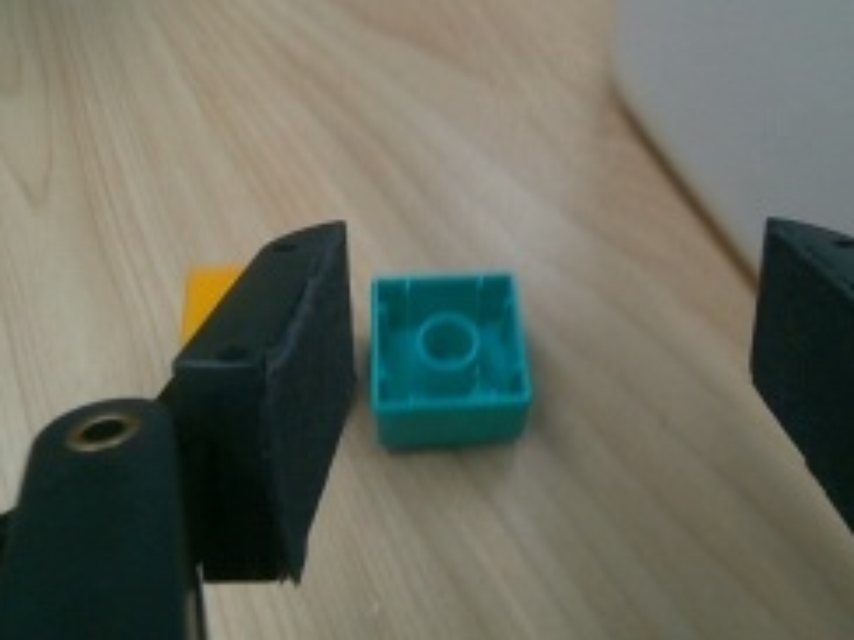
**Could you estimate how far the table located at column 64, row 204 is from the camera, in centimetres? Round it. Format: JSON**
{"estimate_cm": 20}

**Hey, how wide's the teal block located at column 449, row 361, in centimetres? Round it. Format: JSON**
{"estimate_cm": 3}

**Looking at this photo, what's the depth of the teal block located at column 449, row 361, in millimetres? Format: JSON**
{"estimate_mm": 166}

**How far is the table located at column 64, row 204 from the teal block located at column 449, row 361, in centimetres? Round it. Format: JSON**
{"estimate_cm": 12}

